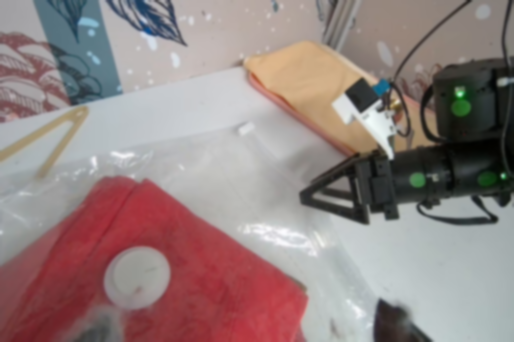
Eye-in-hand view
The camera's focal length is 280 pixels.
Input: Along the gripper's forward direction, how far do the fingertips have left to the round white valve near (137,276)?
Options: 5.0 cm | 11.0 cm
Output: 11.0 cm
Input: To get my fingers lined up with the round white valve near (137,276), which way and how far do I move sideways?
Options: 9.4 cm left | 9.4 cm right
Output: 9.4 cm left
